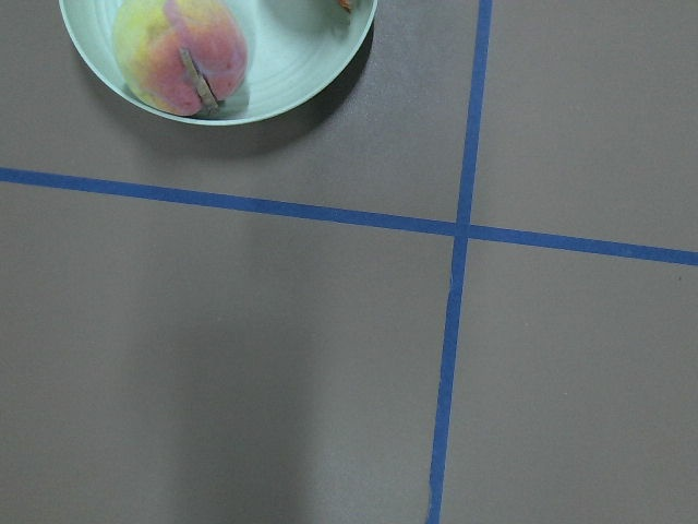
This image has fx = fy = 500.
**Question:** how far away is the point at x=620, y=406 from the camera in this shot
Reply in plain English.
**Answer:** The point at x=620, y=406 appears at a camera distance of 36.4 cm.

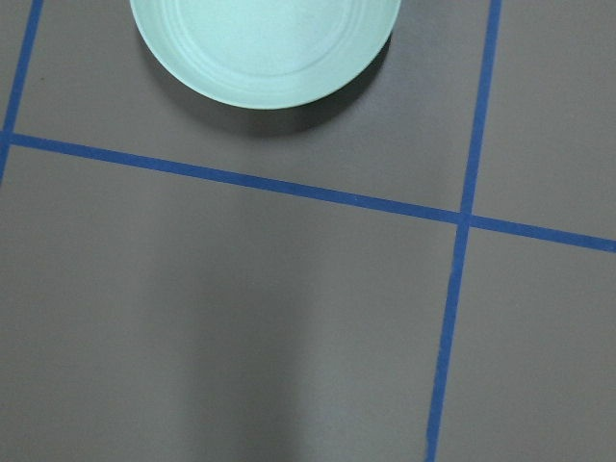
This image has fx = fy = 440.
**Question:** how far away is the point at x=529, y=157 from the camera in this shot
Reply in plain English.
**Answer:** The point at x=529, y=157 appears at a camera distance of 38.1 cm.

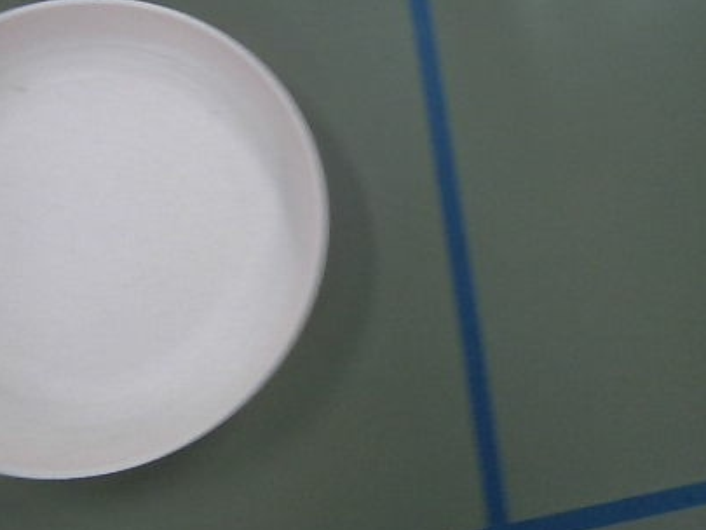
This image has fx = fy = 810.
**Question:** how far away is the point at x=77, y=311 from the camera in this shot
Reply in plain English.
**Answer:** The point at x=77, y=311 appears at a camera distance of 35.0 cm.

